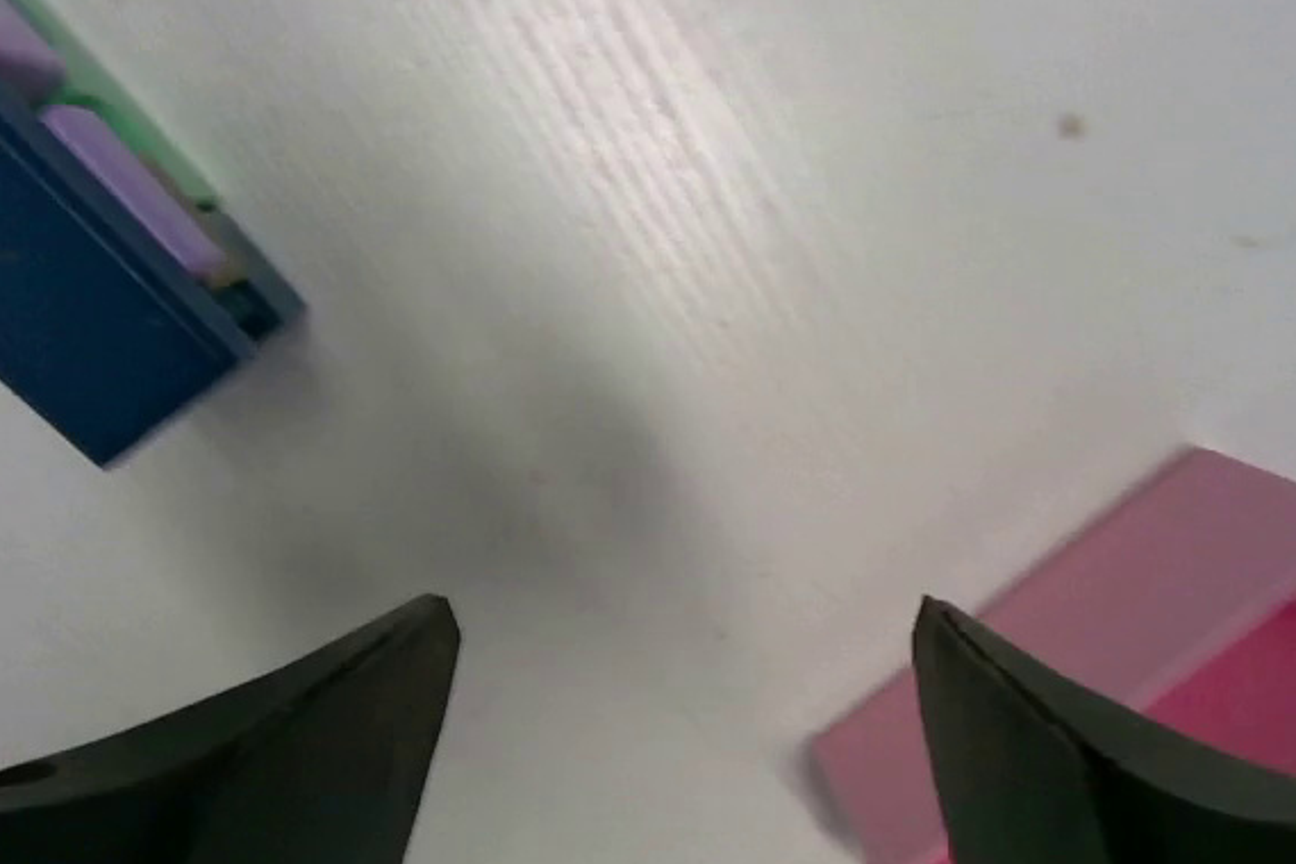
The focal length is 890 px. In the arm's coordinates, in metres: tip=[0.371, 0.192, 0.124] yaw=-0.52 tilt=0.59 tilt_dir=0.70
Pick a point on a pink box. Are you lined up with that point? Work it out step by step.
Pink box: at (1238, 605)
Spot straight below the gripper: (612, 447)
Offset right in the image ≈ 0.161 m
Offset up in the image ≈ -0.036 m
Image right, in the arm's axes = (cos(yaw), sin(yaw)) = (cos(-0.52), sin(-0.52)) = (0.868, -0.497)
Image up, in the arm's axes = (-sin(yaw), cos(yaw)) = (0.497, 0.868)
Move = offset right × image right + offset up × image up = 0.161 × (0.868, -0.497) + (-0.036) × (0.497, 0.868) = (0.122, -0.111) m
New position = tip + move = (0.371, 0.192) + (0.122, -0.111) = (0.493, 0.081) m
Length of the move = √(0.122² + (-0.111)²) = 0.165 m
Lined up (within 0.02 m)? 0.165 ≥ 0.02, so no
